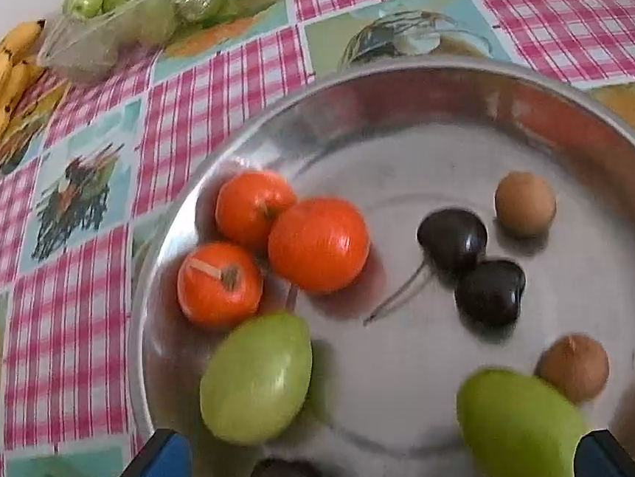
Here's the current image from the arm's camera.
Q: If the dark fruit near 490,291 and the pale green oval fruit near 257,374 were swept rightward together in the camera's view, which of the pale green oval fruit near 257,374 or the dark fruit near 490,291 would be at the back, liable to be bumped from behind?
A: the pale green oval fruit
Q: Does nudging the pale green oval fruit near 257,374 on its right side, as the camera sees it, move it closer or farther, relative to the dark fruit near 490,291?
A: farther
